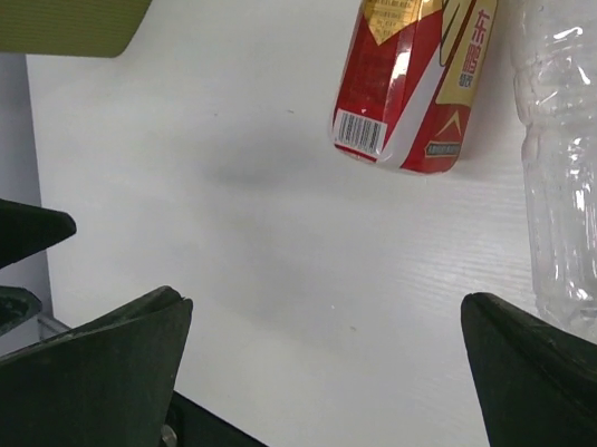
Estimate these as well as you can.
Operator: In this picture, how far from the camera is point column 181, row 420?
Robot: 0.542 meters.
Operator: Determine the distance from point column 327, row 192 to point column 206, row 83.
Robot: 0.163 meters.
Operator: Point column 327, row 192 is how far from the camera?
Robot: 0.356 meters.
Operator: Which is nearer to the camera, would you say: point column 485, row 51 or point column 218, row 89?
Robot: Point column 485, row 51.
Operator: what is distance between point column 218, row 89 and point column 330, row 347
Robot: 0.238 meters.
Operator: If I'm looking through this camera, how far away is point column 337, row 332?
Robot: 0.367 meters.
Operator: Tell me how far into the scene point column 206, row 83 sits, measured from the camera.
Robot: 0.434 meters.
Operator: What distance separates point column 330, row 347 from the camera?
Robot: 0.374 meters.
